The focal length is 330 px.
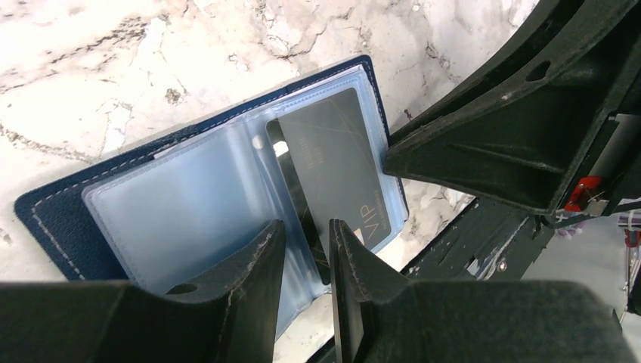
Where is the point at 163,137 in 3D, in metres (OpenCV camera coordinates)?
(-0.058, -0.018, 0.119)

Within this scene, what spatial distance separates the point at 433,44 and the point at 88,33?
18.9 centimetres

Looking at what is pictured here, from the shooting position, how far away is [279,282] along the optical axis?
0.422 feet

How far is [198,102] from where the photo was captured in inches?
4.98

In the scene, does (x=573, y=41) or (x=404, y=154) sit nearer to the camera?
(x=573, y=41)

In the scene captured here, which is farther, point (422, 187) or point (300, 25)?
point (422, 187)

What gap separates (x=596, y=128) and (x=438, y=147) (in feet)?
0.195

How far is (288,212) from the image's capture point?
15.0 centimetres

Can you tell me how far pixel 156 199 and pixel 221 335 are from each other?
7.7 cm

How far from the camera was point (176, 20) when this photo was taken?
119 mm

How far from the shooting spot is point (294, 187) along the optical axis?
0.149m

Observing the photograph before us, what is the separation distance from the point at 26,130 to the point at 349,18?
5.62 inches

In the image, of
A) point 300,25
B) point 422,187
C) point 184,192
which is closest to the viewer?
point 184,192

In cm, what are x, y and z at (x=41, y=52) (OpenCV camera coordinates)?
(-8.5, -4.0, 9.7)

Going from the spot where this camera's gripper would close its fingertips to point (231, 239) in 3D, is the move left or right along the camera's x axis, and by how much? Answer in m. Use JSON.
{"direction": "left", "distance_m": 0.031}

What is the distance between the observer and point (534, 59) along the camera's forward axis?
12.8cm

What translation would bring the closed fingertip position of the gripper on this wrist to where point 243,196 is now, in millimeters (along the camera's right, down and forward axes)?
(-26, -14, -13)

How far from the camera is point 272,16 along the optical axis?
14.2 centimetres

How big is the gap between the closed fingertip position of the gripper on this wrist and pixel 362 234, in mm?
41

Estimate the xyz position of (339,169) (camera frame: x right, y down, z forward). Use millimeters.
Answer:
(8, -8, 163)

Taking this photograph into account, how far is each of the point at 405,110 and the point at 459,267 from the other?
144mm

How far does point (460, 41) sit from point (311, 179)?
165 millimetres

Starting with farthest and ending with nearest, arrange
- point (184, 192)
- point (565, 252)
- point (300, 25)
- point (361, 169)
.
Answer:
point (565, 252), point (361, 169), point (300, 25), point (184, 192)

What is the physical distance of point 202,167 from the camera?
12.6 centimetres

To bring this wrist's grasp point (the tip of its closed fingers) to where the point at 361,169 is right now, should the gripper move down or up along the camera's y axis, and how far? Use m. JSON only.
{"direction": "up", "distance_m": 0.027}

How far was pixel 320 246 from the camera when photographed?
0.161 meters
